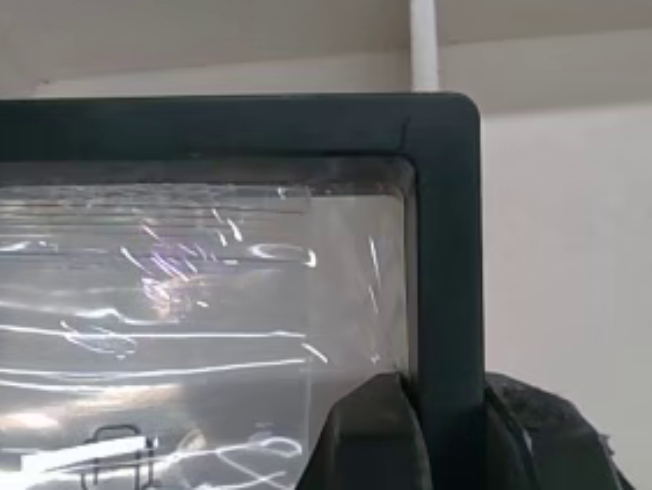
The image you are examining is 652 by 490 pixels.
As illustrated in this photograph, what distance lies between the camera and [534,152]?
0.16 metres

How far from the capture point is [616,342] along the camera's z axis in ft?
0.47

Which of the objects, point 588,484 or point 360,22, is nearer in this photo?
point 588,484

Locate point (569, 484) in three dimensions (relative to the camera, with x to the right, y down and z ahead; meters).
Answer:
(0.019, 0.019, 0.071)

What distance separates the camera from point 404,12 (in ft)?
0.53

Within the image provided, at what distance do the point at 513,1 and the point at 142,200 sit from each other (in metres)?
0.08

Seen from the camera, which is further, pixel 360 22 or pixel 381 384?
pixel 360 22

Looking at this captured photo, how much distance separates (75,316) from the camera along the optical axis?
10.3 cm

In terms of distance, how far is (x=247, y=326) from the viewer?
4.03 inches

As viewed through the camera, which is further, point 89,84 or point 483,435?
point 89,84

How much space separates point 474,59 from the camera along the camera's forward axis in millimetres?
166

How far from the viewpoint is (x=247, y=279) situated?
0.10 meters

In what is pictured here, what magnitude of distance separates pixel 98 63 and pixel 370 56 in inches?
1.95

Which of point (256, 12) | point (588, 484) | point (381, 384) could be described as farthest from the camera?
point (256, 12)

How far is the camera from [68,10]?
0.529 feet

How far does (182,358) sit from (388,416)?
0.096 feet

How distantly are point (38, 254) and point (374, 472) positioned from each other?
52mm

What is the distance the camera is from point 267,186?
10.5cm

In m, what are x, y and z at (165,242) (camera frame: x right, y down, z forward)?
(-0.018, 0.000, 0.104)

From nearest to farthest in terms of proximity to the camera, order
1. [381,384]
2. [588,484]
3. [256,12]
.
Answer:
[588,484], [381,384], [256,12]

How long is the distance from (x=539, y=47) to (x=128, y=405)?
10.2 cm

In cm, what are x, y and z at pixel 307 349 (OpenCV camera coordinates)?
(-0.2, 1.2, 10.2)
